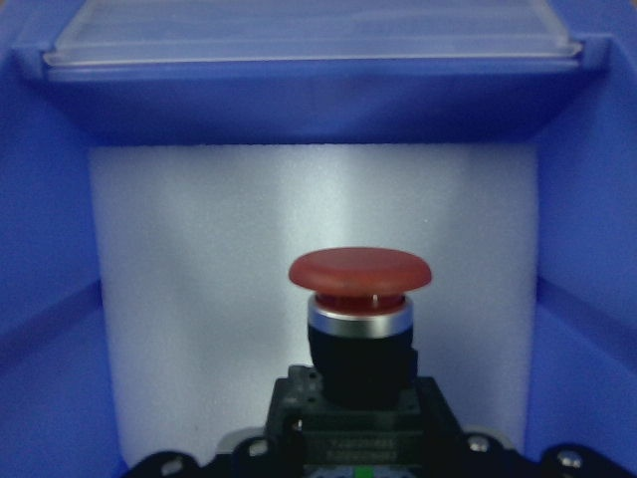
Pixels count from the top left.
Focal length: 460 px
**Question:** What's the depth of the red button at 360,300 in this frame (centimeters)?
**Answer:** ~13.6 centimetres

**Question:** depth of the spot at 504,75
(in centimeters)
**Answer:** ~14.0 centimetres

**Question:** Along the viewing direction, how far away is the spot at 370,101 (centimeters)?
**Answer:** ~15.3 centimetres

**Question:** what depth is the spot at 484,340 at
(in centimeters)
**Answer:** ~19.3 centimetres

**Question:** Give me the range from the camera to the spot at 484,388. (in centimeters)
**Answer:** ~19.7 centimetres

